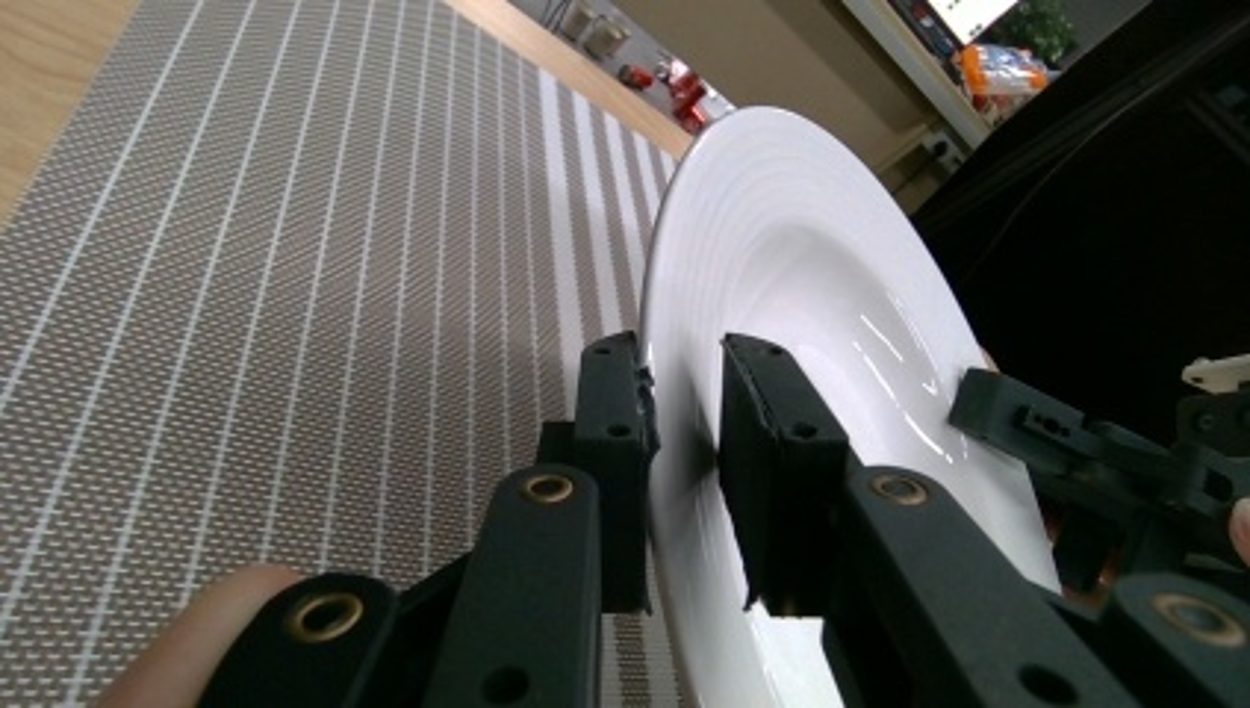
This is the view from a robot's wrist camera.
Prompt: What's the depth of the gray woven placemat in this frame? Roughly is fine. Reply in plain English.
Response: The gray woven placemat has a depth from the camera of 179 mm.

